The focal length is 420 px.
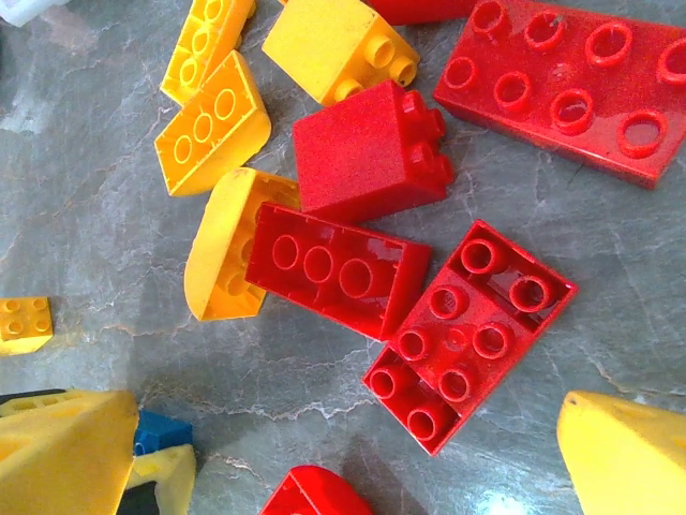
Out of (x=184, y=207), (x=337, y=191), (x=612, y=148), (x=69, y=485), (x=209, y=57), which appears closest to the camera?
(x=69, y=485)

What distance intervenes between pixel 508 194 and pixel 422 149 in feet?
0.110

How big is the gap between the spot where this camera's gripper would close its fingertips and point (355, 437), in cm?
7.3

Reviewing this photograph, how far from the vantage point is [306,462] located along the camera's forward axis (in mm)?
171

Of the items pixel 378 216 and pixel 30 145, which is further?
pixel 30 145

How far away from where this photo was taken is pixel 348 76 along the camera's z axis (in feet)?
0.437

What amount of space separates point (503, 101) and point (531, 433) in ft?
0.315

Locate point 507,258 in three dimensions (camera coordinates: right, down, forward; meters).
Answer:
(0.044, 0.001, 0.114)

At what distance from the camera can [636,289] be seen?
0.364ft

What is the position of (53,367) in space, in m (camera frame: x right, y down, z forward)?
(-0.219, 0.084, 0.308)

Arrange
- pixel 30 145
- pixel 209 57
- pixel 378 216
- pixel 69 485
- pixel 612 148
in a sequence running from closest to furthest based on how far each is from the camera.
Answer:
pixel 69 485
pixel 612 148
pixel 378 216
pixel 209 57
pixel 30 145

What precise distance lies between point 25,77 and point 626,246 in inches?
18.15

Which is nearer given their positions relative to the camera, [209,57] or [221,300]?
[221,300]

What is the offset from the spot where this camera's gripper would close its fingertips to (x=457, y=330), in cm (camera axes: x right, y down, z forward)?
(3.1, -1.3, 2.5)

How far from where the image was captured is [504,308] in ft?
0.369

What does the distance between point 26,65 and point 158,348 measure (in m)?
0.305

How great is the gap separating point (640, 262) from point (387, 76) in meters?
0.095

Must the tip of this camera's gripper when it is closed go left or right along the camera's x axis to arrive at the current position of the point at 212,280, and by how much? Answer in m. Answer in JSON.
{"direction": "left", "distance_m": 0.052}

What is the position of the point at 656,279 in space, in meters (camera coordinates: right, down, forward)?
(0.081, 0.007, 0.109)

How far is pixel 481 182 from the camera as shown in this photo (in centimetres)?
13.5

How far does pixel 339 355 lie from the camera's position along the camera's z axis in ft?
0.539

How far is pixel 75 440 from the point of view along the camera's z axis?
0.240ft

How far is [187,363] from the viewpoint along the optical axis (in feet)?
0.715

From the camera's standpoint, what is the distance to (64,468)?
2.79 inches

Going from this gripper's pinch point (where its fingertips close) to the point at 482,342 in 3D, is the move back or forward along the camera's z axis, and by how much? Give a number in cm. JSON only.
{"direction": "forward", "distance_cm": 1.8}

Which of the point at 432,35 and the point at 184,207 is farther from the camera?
the point at 184,207

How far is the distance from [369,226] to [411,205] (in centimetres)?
2.0
